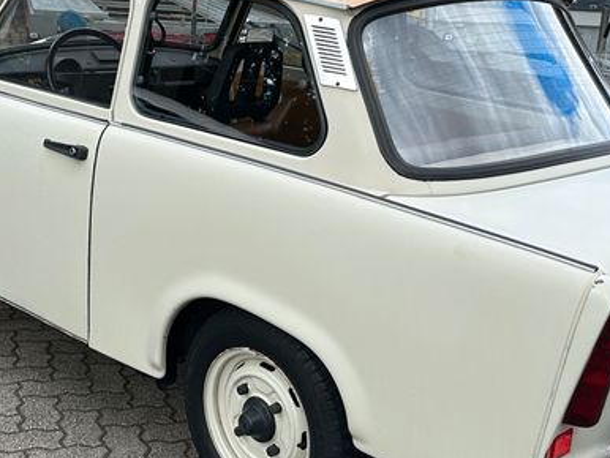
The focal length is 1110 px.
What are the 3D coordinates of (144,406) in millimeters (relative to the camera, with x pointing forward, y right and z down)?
(4026, -581, 640)

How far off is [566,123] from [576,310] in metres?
1.13

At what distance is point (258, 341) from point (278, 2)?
0.99 meters

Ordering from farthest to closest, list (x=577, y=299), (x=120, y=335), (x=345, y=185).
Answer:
(x=120, y=335), (x=345, y=185), (x=577, y=299)

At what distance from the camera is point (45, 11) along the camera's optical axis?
13.1ft

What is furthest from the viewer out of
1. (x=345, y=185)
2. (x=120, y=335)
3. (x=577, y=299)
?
(x=120, y=335)

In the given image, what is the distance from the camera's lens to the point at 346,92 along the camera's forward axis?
3.02 meters

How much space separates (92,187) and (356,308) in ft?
3.60

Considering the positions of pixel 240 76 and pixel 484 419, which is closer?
pixel 484 419

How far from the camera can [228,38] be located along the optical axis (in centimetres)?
337

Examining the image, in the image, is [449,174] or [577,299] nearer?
[577,299]

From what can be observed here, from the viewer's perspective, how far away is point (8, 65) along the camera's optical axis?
4039 mm

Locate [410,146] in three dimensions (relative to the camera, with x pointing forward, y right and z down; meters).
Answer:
(3.01, 0.28, -0.22)

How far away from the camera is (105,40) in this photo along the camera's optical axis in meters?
3.70

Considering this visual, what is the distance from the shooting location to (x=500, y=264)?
102 inches

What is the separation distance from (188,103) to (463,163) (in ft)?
2.94

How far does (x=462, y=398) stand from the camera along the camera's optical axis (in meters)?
2.68

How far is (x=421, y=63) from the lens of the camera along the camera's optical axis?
3.17 m

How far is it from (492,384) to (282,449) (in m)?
0.83

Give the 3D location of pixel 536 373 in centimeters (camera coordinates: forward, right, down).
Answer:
(255, 51, 32)

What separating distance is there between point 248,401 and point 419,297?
2.48 ft

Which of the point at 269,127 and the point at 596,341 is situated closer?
the point at 596,341

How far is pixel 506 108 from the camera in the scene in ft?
10.9
